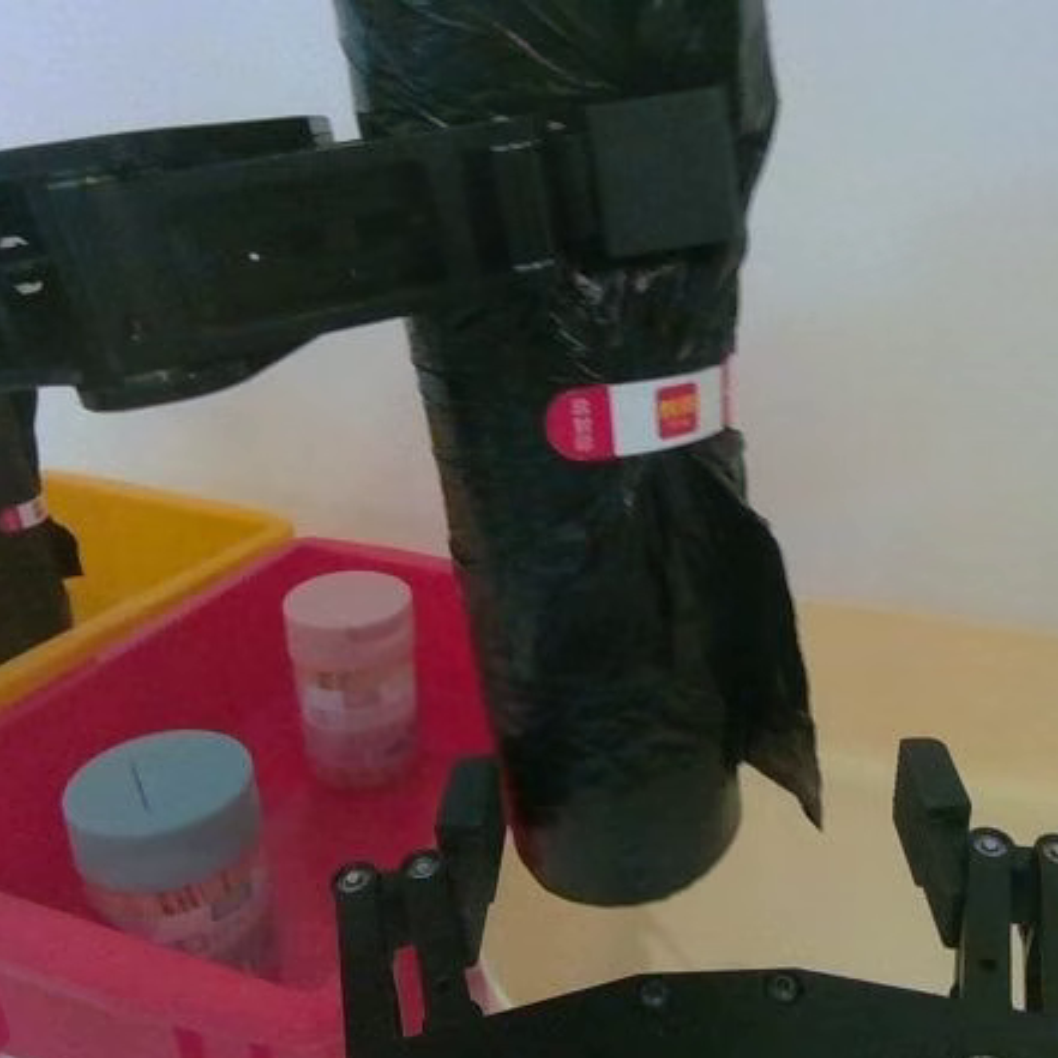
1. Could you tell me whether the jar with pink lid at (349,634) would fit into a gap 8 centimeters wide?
Yes
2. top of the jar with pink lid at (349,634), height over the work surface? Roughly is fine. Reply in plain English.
The top of the jar with pink lid at (349,634) is 8 centimeters above the work surface.
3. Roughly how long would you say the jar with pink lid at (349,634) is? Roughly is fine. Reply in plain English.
The true length of the jar with pink lid at (349,634), not its pixel size, is 9 centimeters.
